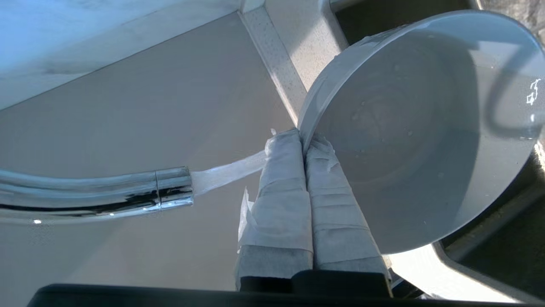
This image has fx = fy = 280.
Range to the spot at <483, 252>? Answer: around 37.5cm
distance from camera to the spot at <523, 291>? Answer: around 30.7cm
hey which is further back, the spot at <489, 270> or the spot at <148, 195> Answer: the spot at <489, 270>
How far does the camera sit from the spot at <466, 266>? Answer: around 36.9cm
